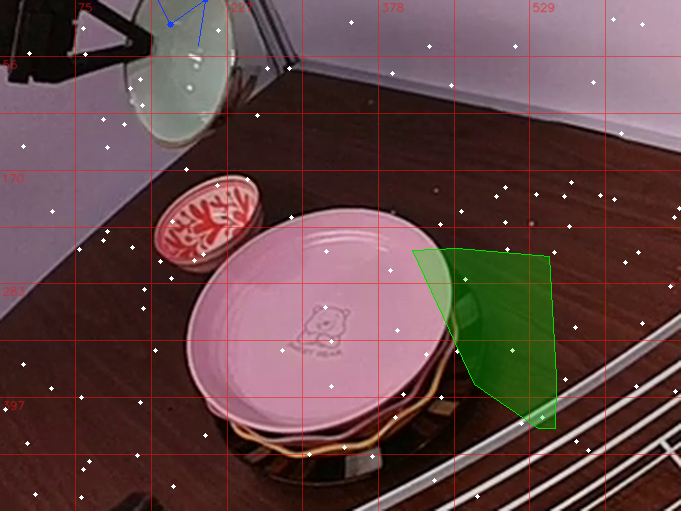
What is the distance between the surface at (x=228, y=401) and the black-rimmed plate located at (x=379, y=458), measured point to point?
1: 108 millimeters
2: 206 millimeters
1
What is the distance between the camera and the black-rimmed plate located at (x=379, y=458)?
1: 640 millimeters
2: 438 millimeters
2
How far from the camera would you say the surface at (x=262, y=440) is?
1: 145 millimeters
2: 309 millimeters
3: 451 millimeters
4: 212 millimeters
3
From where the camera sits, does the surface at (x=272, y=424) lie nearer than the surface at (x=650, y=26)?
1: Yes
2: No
1
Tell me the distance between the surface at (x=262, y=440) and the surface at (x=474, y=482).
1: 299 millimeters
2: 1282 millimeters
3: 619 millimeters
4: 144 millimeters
4
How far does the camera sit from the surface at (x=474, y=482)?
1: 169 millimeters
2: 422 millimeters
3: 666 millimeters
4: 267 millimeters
2
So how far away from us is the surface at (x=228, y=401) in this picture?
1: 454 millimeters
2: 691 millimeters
1
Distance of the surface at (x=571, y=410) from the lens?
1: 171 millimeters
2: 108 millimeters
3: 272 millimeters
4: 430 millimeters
4
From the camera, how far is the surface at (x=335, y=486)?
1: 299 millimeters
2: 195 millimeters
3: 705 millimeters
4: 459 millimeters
4
